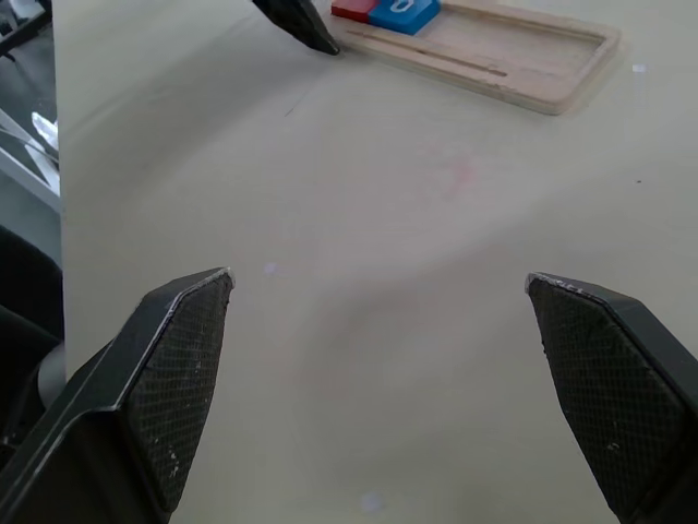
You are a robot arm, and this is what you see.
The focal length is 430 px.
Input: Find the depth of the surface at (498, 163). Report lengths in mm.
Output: ~177 millimeters
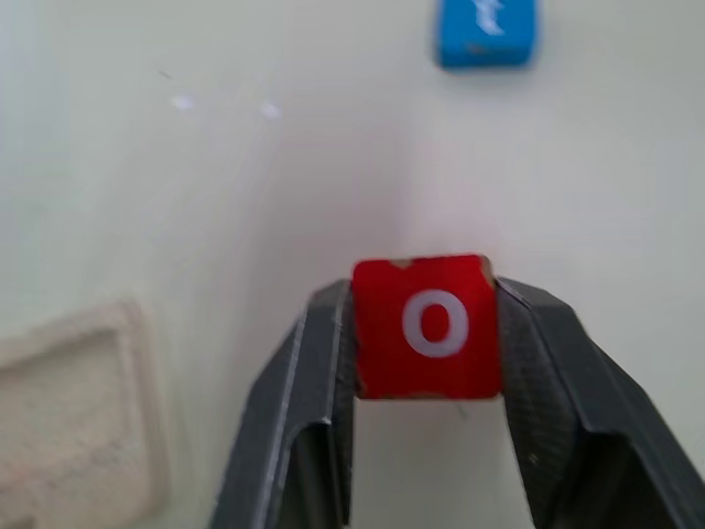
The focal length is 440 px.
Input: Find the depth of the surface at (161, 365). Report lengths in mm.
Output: ~117 millimeters
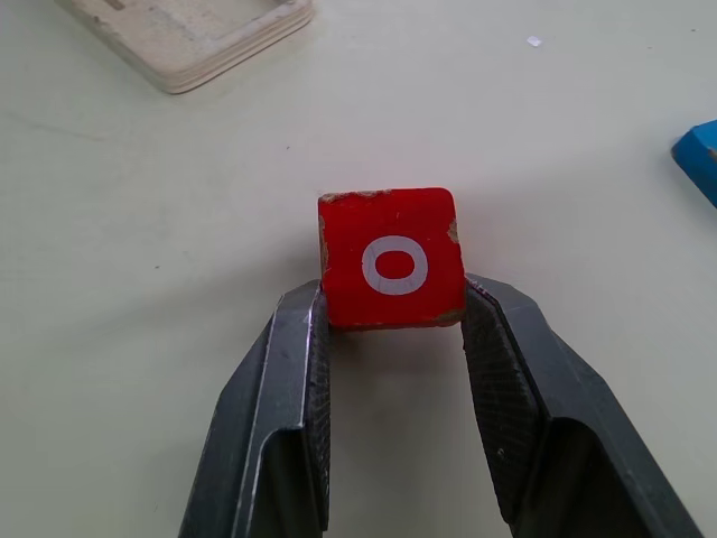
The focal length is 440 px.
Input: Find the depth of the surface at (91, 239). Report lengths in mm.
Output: ~115 millimeters
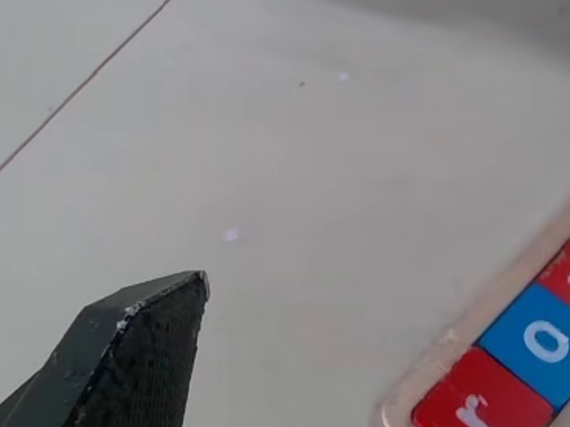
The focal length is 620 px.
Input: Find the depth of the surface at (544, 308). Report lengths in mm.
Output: ~186 millimeters
